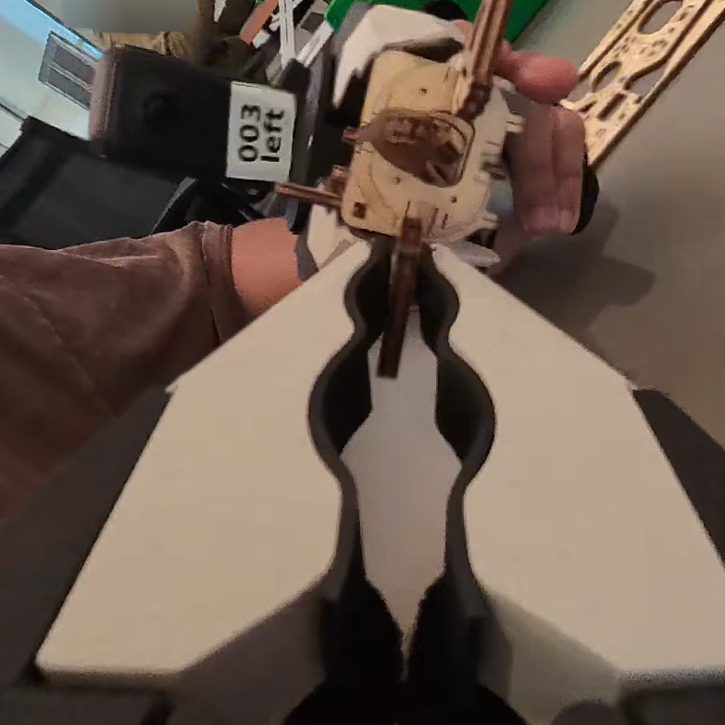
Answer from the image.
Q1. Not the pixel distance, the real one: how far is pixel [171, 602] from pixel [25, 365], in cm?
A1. Looks like 40 cm.

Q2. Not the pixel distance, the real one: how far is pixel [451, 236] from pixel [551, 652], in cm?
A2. Looks like 9 cm.

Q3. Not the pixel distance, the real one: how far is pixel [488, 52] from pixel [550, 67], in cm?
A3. Looks like 10 cm.

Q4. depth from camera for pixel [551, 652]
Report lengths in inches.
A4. Estimated at 3 in.

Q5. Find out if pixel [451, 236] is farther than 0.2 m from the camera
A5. No.

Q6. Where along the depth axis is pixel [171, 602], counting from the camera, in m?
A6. It's 0.07 m away.

